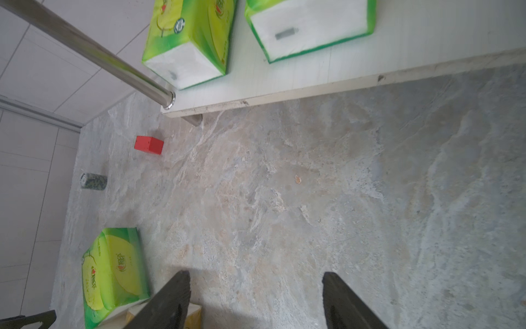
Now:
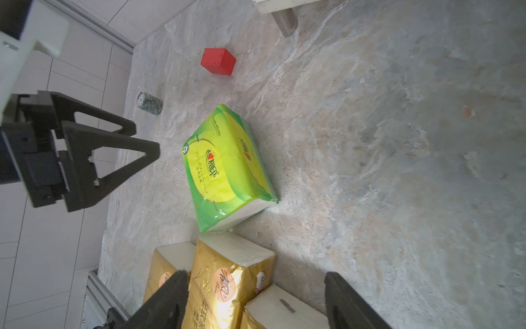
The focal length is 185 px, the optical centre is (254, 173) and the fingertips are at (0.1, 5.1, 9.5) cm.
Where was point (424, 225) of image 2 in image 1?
[289, 261]
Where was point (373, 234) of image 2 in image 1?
[263, 274]
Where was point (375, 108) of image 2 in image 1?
[252, 178]
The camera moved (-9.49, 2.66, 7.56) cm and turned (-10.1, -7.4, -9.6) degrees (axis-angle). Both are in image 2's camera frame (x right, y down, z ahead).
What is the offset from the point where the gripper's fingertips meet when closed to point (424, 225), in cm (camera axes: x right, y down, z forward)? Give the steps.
Match in image 1: (289, 261)
Lens distortion: small
Without the rotation = (289, 261) rotated by (10.1, 7.4, 9.6) degrees = (299, 232)
Parallax in x = 299 - 424 = -125 px
Pixels from centre = 299 - 254 = 45 px
Depth = (focal length * move right - pixels from centre * move ahead) / parallax = (185 * (-9.49) - 45 * 7.56) / (-125) = (-1755.65 - 340.2) / (-125) = -2095.85 / (-125) = 16.8 cm
Right of the camera ≈ 15.5 cm
Down from the camera ≈ 4.4 cm
From the fingertips = (right, down, depth) - fingertips = (15.5, 4.4, 16.8) - (0.1, 5.1, 9.5) = (15.4, -0.7, 7.3) cm
Would the fingertips close on that exact spot? no
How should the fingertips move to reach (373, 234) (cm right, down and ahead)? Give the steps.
Match in image 1: (263, 274)
Lens distortion: small
Without the rotation = (263, 274) rotated by (10.1, 7.4, 9.6) degrees = (272, 238)
Parallax in x = 272 - 373 = -101 px
Pixels from centre = 272 - 254 = 18 px
Depth = (focal length * move right - pixels from centre * move ahead) / parallax = (185 * (-9.49) - 18 * 7.56) / (-101) = (-1755.65 - 136.08) / (-101) = -1891.73 / (-101) = 18.7 cm
Right of the camera ≈ 12.1 cm
Down from the camera ≈ 5.8 cm
From the fingertips = (right, down, depth) - fingertips = (12.1, 5.8, 18.7) - (0.1, 5.1, 9.5) = (12.0, 0.7, 9.2) cm
Would the fingertips close on that exact spot? no
